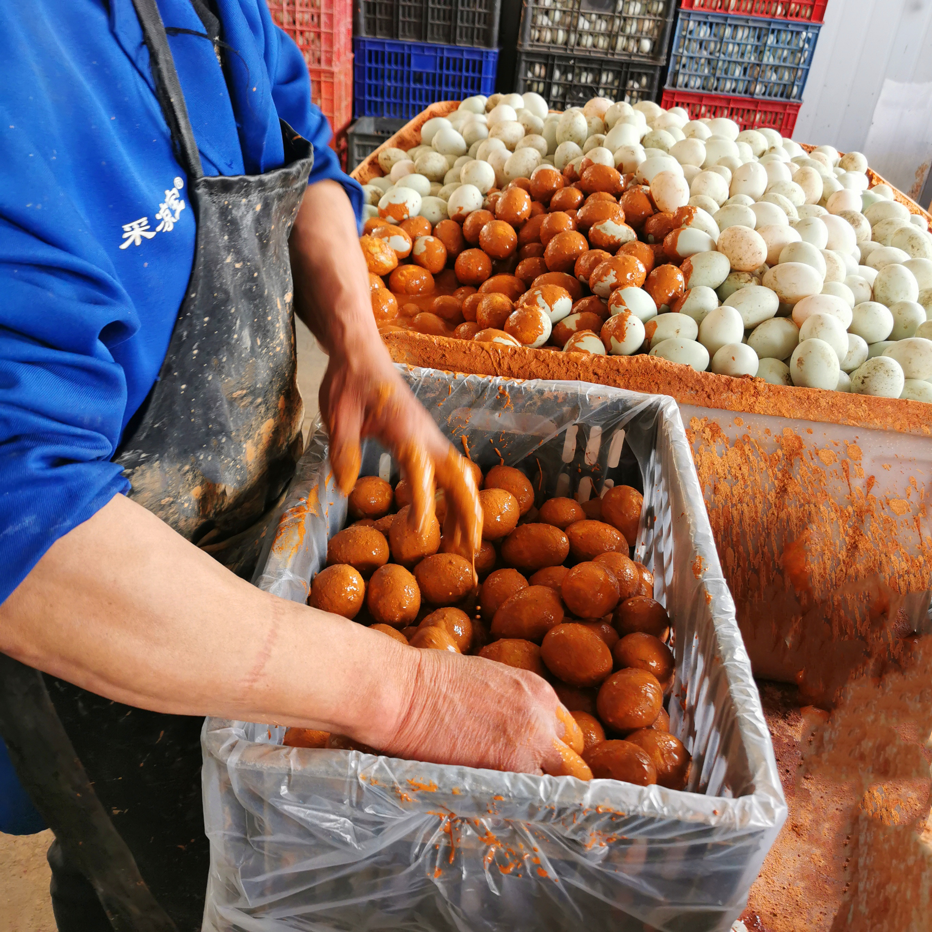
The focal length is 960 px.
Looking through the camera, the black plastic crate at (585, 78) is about 11.4 feet away.
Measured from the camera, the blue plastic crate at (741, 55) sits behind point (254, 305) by 6.2 feet.
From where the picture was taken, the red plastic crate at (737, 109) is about 11.1 feet away.
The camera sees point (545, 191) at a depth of 7.7 feet.
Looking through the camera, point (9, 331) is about 3.8 feet away.
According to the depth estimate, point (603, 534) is 5.3 feet from the camera.
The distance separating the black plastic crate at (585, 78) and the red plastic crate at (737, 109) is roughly 1.8 feet.
